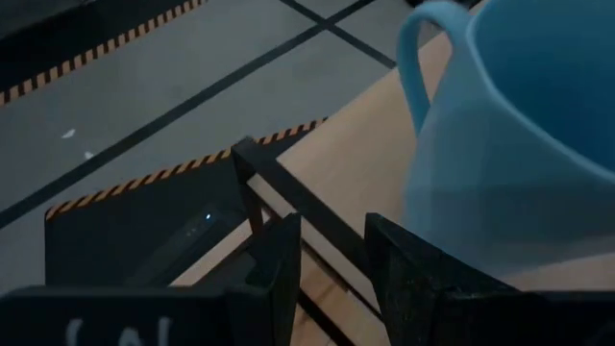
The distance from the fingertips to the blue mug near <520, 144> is 0.060 m.
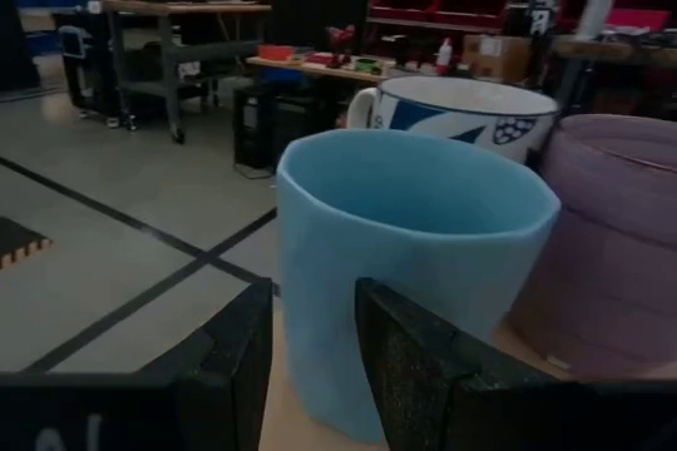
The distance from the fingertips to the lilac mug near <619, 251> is 0.125 m.
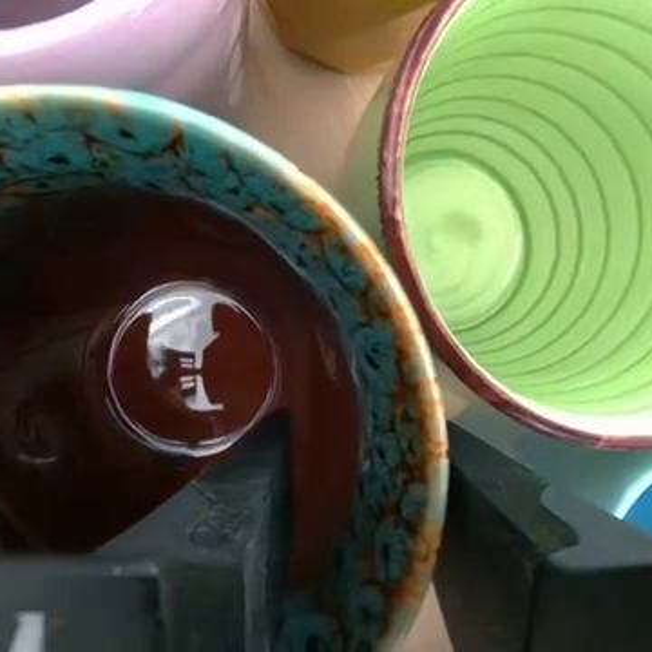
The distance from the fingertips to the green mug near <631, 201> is 0.089 m.
